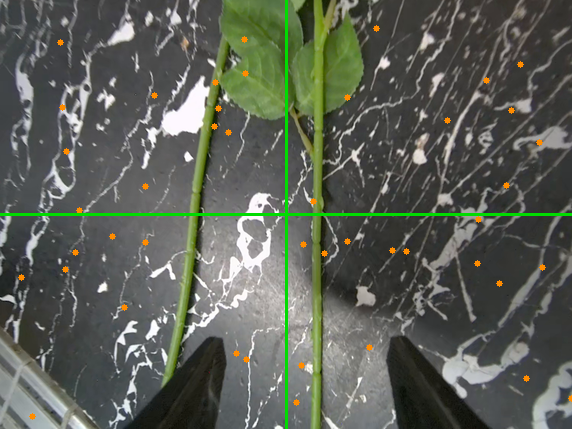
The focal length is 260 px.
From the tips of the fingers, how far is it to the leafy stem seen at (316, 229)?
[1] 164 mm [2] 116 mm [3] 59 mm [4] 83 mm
[3]
